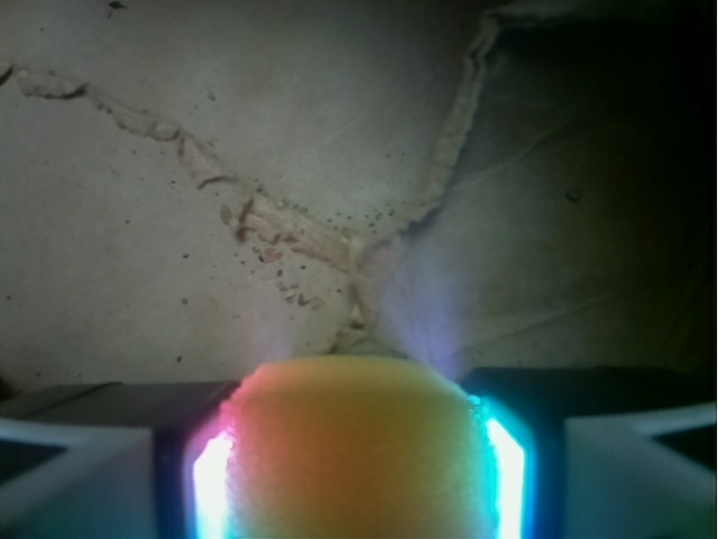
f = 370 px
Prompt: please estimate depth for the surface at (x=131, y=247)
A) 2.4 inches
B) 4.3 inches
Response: A)

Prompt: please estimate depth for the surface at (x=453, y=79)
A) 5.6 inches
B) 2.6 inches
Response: B)

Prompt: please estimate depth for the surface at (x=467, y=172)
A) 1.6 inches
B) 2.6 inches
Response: B)

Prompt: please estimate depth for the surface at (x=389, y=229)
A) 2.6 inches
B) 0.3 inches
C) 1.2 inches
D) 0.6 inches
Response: A)

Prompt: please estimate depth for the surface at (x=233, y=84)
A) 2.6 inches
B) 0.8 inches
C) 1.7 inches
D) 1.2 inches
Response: A)

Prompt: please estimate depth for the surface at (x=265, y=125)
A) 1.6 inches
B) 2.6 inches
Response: B)

